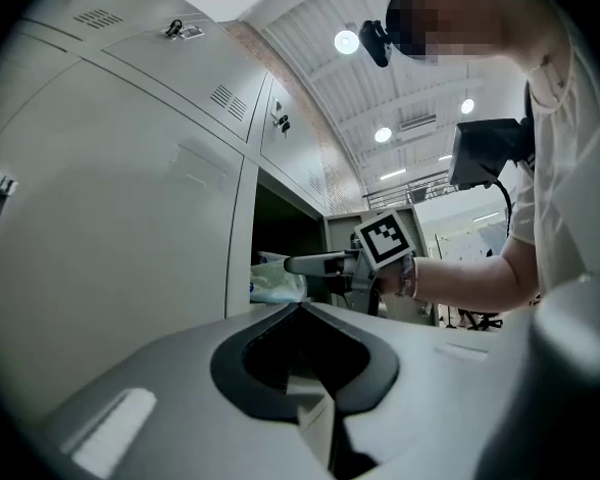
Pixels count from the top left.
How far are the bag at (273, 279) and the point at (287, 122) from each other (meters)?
0.33
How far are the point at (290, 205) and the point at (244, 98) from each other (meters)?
0.25
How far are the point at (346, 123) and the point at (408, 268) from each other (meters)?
4.92
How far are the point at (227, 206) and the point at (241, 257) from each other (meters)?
0.06
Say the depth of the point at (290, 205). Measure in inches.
13
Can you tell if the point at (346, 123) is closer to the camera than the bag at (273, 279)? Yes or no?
no
